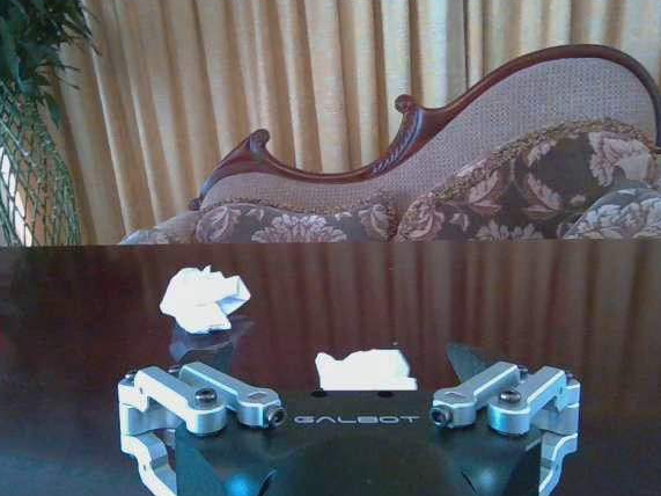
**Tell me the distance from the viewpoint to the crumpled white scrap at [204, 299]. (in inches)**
14.1 in.

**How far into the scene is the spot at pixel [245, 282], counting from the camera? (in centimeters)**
44.7 cm.

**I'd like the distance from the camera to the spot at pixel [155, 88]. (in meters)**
2.288 m.

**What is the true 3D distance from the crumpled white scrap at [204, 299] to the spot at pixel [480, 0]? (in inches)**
78.6 in.

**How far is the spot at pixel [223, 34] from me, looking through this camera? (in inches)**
84.1 in.

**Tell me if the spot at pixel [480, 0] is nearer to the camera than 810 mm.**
No.

